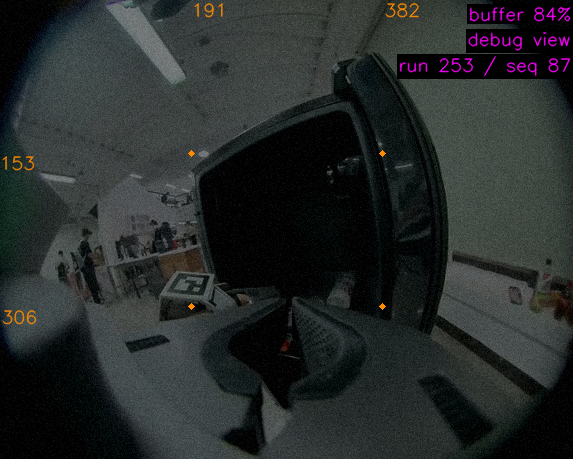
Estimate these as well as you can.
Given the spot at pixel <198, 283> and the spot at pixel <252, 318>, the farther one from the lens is the spot at pixel <198, 283>.
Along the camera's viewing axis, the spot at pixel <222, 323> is 61 mm out.
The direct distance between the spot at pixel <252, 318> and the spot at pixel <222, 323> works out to 18 mm.
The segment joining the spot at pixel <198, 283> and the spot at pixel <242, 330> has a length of 153 mm.
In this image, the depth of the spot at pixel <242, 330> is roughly 61 mm.
